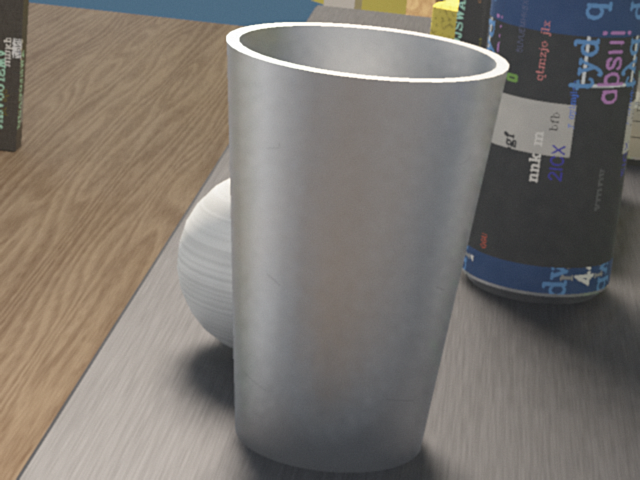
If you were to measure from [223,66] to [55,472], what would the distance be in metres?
4.375

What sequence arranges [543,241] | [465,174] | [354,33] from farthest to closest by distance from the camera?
1. [543,241]
2. [354,33]
3. [465,174]

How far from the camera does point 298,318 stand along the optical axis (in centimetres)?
49.6

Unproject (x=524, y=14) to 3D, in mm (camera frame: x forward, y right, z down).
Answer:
(643, 68, -75)

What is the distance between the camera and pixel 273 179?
48.7 cm

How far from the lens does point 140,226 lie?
11.173 ft

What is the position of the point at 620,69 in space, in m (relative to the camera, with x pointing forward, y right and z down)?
(0.648, 0.100, -0.057)

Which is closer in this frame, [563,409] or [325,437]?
[325,437]

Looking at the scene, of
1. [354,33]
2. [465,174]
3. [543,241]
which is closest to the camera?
[465,174]

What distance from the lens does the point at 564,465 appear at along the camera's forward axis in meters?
0.530

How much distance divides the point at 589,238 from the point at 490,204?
36 mm

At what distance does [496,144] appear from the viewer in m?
0.659

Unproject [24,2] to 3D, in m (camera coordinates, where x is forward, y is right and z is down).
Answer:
(3.739, -0.570, -0.458)

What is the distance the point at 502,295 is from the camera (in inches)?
26.43

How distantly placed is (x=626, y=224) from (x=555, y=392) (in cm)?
21.1

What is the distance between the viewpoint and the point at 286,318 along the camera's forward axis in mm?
498

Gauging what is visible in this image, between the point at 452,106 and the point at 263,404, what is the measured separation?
0.095m

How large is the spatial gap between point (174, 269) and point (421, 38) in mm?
168

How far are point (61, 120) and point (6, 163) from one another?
0.403m

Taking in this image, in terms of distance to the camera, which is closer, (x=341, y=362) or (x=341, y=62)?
(x=341, y=362)

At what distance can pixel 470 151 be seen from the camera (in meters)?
0.490

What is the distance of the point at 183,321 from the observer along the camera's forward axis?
61.5 centimetres
